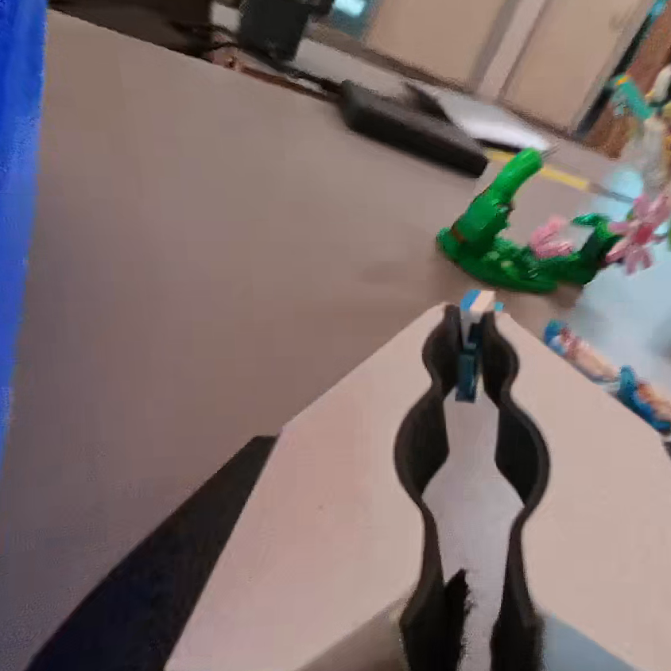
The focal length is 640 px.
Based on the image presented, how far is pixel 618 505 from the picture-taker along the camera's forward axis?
0.251 feet

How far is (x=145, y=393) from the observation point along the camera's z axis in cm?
21.9

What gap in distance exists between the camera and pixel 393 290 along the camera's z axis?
33.9 cm

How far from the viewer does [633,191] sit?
844mm

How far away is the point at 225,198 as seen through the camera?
0.346 metres

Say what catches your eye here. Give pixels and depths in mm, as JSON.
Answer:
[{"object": "table", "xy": [202, 223], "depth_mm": 319}]

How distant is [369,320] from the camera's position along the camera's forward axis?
306 mm
